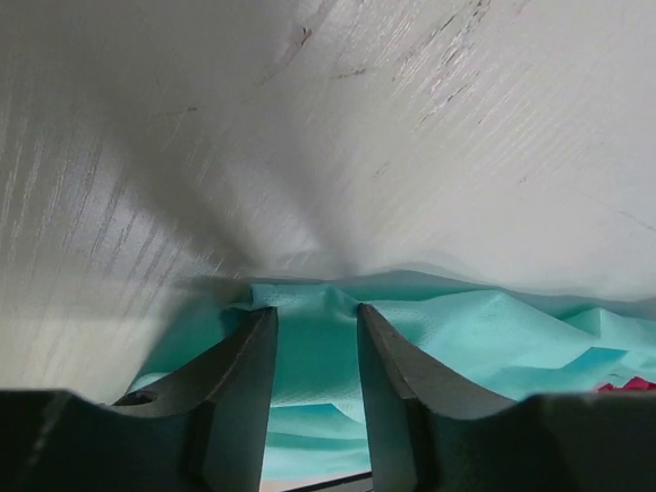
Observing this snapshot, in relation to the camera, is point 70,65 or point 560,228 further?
point 560,228

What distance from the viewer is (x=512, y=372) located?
27.7 centimetres

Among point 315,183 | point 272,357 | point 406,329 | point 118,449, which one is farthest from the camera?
point 406,329

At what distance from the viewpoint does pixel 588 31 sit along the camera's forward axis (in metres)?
0.103

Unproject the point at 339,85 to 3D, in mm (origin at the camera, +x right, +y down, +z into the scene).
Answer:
(2, -34, 94)

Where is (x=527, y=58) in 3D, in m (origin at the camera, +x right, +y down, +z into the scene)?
(0.046, -0.043, 0.104)

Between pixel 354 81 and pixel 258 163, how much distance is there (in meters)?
0.028

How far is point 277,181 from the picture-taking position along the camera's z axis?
110 mm

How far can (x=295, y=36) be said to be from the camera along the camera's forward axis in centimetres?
8.3

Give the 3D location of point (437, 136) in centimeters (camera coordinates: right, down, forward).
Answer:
(2.8, -2.8, 11.5)

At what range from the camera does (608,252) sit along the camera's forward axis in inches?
8.25

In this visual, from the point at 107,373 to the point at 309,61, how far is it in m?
0.133

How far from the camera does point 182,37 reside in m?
0.077

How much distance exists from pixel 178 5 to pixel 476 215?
110mm

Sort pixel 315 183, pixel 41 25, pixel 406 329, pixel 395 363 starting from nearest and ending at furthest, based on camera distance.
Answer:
pixel 41 25 → pixel 395 363 → pixel 315 183 → pixel 406 329

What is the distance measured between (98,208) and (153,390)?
0.047m

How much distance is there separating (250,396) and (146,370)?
8.2 cm

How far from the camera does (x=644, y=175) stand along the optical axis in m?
0.161

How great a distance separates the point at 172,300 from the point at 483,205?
103 millimetres

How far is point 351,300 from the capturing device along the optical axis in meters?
0.153

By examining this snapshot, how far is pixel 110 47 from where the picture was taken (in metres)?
0.075

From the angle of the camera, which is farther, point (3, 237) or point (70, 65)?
point (3, 237)

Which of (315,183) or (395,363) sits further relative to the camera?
(315,183)
